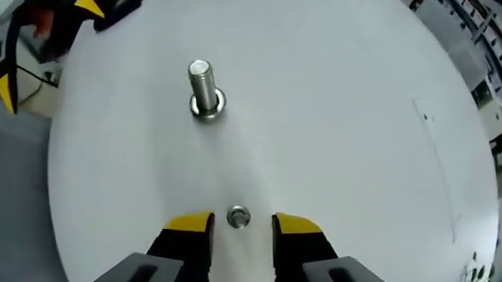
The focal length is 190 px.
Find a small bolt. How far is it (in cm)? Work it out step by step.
Location: (237, 217)
Opposite edges: (226, 216), (250, 216)
Span in the image = 250 - 226 = 24 px
Real span ≈ 2.1 cm
Distance from the camera = focal length * real span / span in the image = 190 * 2.1 / 24 = 16.6 cm
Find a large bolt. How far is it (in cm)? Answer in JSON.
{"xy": [203, 91], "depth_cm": 15.1}
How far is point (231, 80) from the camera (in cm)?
21.4
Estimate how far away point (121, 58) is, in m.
0.232
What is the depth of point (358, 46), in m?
0.253
